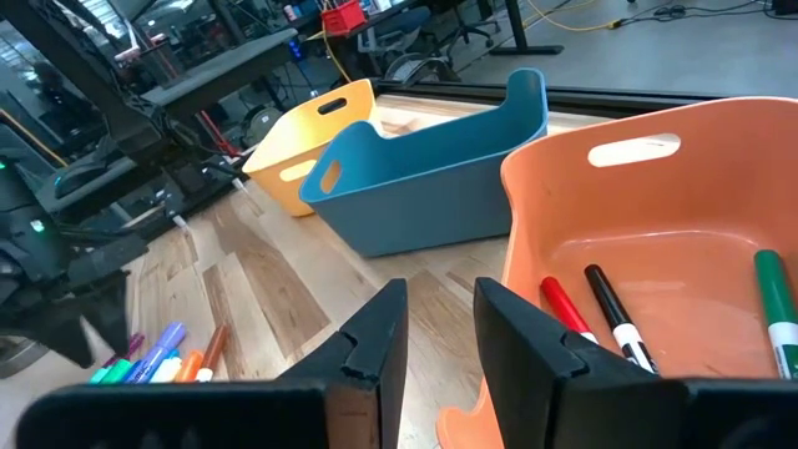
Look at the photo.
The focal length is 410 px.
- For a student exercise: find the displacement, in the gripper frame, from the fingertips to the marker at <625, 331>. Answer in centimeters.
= 10.0 to the right; 6.6 down; 7.7 forward
